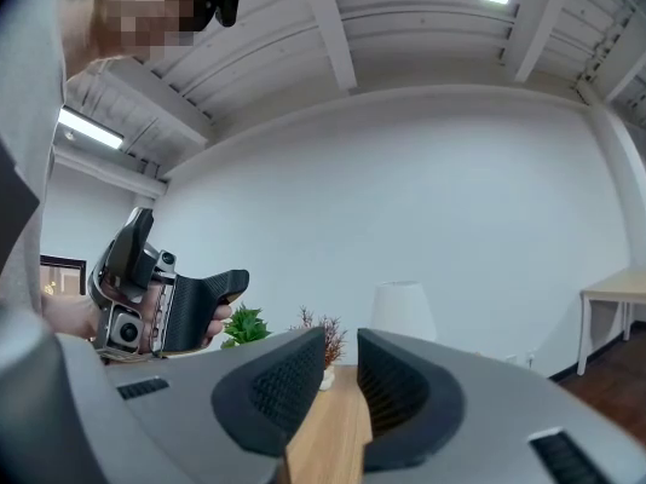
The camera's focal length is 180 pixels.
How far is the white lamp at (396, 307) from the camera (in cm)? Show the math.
Physical size ≈ 16.9 cm
Endpoints: (373, 303), (431, 313)
Size in the image = √((431 - 373)² + (313 - 303)²) = 59 px
Distance = focal length · physical size / size in the image = 180 · 16.9 / 59 = 51.6 cm
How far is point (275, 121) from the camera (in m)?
1.58
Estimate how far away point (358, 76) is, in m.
1.36
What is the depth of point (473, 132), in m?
1.12
